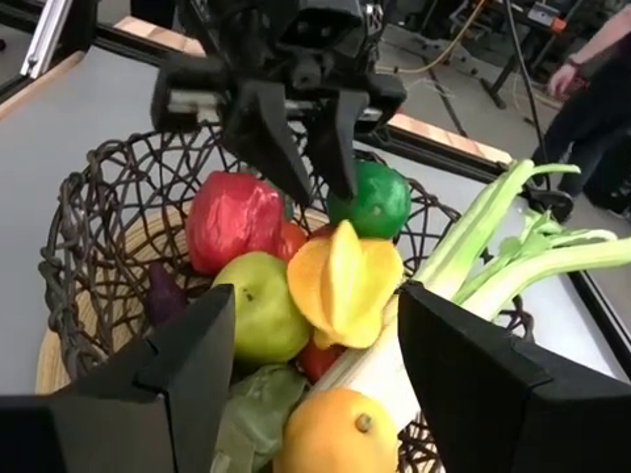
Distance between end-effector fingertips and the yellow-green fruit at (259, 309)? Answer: 6.2 inches
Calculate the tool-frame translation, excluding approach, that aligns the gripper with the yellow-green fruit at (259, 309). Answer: Left by 1.0 inches, down by 3.2 inches
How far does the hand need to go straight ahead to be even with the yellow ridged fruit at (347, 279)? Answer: 5.1 inches
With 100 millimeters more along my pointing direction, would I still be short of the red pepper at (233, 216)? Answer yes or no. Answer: Yes
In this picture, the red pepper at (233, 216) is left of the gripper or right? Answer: Left
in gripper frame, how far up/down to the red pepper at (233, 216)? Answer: Down by 1.7 inches
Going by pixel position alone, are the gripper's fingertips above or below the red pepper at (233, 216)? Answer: Below
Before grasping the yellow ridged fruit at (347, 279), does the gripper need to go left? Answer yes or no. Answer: No
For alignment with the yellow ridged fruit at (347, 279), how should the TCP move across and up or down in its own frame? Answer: Right by 1.0 inches, down by 2.3 inches
